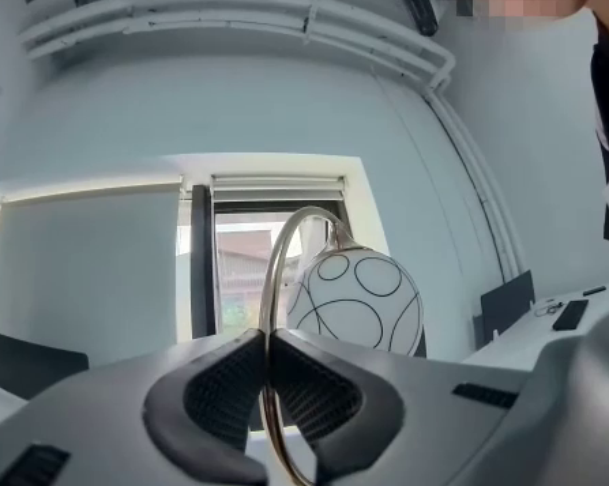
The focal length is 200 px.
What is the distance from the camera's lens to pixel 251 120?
834 mm

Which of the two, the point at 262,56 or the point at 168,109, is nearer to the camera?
the point at 168,109

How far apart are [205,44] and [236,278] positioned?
1.608 metres

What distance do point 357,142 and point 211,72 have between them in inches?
36.15

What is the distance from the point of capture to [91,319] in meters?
0.521

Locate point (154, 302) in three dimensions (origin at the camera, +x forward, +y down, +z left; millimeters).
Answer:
(637, 239, 557)

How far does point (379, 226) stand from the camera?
88.9cm

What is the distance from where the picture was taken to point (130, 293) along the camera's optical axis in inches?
23.99

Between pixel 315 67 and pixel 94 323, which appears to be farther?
pixel 315 67

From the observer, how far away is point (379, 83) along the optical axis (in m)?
1.340

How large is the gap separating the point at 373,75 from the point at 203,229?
68.35 inches

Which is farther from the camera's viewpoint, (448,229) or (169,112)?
(448,229)

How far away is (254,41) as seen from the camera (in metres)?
1.058

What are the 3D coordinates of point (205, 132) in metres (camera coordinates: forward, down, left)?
(0.742, -0.480, 0.414)

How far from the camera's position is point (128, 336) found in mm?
564

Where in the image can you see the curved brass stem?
(277, 271)

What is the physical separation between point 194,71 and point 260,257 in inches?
45.43

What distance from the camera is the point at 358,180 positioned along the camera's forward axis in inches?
38.96
